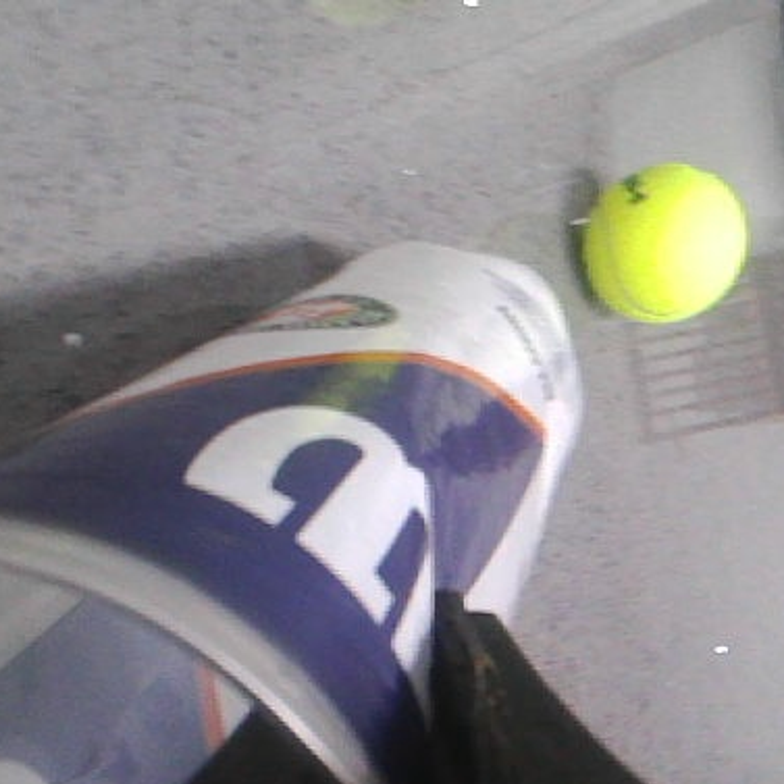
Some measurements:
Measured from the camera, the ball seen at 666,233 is 408 millimeters away.
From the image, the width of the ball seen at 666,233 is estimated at 65 millimeters.
